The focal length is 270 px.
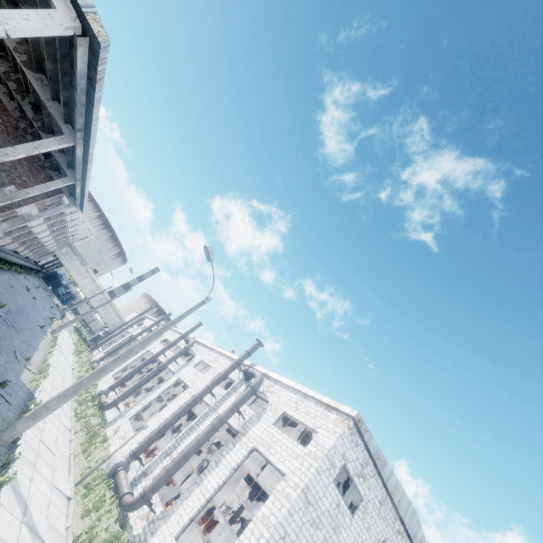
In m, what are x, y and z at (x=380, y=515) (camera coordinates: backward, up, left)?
(-15.41, -13.84, -6.19)

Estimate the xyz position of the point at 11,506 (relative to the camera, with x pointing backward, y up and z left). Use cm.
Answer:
(-792, -687, 758)

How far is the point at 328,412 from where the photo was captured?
1509 cm

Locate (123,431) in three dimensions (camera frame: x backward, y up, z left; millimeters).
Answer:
(-22203, -13079, 12108)

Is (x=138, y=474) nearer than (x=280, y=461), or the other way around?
(x=280, y=461)

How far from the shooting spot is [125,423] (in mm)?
23125

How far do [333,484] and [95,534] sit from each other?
10258 millimetres

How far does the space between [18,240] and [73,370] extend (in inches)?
672

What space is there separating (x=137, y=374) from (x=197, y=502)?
2279cm

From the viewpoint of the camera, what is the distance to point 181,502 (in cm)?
1407

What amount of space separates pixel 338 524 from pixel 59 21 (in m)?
21.5

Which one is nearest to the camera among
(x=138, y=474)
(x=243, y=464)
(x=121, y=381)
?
(x=243, y=464)

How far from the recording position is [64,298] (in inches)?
2440

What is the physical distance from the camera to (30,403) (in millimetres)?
13242

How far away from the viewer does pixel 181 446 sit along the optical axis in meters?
17.7

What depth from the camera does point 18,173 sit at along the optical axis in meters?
21.6

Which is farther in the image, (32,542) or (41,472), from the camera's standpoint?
(41,472)

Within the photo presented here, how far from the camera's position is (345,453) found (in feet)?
45.5

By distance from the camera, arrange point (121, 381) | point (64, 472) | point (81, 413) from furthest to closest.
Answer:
point (121, 381) > point (81, 413) > point (64, 472)

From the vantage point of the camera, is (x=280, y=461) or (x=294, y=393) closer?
(x=280, y=461)

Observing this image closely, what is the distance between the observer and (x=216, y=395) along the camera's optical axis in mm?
21000

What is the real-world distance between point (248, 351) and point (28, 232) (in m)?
29.1

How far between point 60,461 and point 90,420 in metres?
9.18
